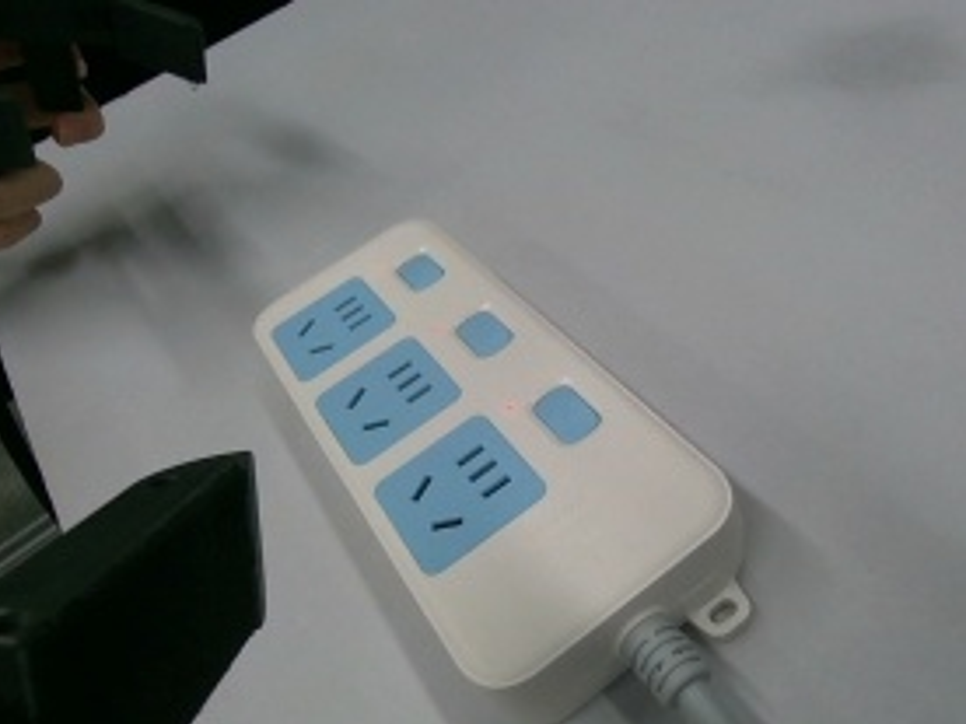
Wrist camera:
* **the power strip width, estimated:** 0.069 m
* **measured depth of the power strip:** 0.172 m
